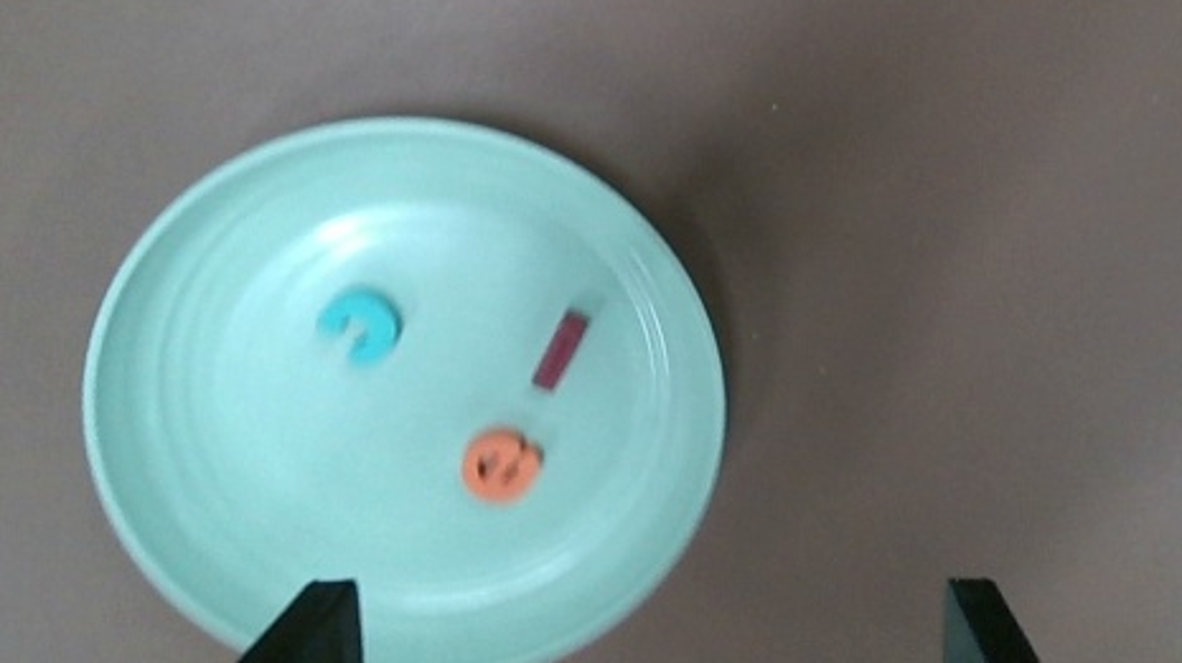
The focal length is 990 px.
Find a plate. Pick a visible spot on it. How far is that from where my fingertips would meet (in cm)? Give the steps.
Where the fingertips would meet: at (657, 599), depth ≈ 16.4 cm
Plate: at (204, 499), depth ≈ 32.2 cm
Ahead = object depth - fingertip depth = 32.2 - 16.4 = 15.8 cm
Right of the fingertips ≈ -15.9 cm
Down from the fingertips ≈ 2.7 cm
Total distance = sqrt(ahead^2 + right^2 + down^2) = sqrt(15.8^2 + (-15.9)^2 + 2.7^2) = 22.6 cm
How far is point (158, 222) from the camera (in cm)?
29.1
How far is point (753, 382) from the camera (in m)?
0.356
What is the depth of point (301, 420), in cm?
32.8
